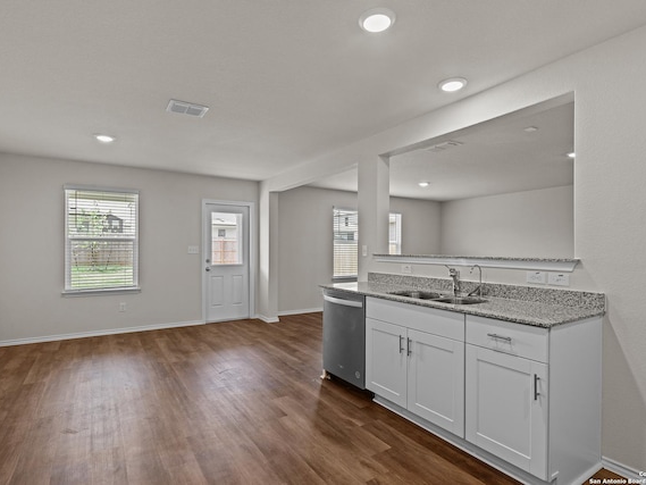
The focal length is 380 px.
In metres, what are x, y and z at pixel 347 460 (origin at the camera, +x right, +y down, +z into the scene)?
(0.15, 1.30, 2.25)

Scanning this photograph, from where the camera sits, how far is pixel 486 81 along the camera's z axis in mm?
2662

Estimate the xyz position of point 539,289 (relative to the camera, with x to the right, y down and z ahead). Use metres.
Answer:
(1.42, 0.30, 2.46)

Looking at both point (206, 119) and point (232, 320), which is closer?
point (206, 119)

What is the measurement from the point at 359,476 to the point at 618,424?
4.86 ft

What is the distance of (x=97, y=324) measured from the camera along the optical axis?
5321mm

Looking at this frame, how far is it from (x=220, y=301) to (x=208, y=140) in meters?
3.05

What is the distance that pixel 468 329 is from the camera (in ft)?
7.44

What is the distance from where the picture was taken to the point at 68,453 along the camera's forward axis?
233cm

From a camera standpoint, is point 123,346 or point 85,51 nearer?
point 85,51

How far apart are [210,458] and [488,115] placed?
2.99 meters

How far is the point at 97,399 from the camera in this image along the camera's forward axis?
10.4ft

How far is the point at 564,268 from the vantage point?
7.67ft

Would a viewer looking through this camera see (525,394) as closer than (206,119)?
Yes

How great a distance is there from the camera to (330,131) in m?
3.83

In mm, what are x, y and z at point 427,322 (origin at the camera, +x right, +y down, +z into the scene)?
(704, 536, 2538)

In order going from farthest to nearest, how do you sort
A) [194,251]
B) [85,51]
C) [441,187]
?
[441,187] → [194,251] → [85,51]

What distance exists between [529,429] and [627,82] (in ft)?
6.46

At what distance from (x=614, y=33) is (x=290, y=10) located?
1.80 metres

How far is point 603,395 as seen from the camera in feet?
7.10

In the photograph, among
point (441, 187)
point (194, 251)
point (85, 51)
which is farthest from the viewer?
point (441, 187)

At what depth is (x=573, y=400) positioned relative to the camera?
1998 millimetres

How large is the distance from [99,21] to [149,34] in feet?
0.79
